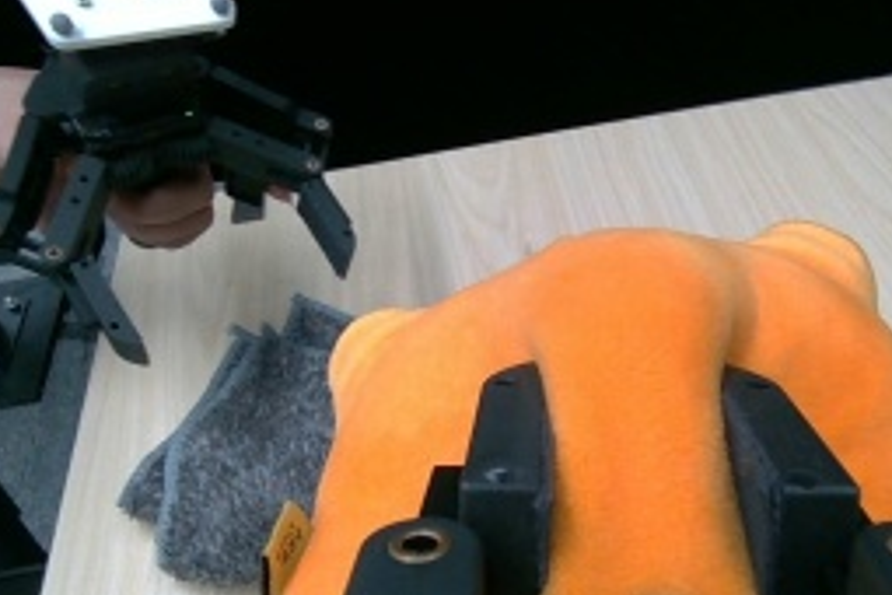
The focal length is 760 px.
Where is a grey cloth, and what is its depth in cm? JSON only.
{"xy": [239, 456], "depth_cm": 33.8}
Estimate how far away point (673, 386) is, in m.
0.100
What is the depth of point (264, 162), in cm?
32.7
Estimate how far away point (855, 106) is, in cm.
54.4
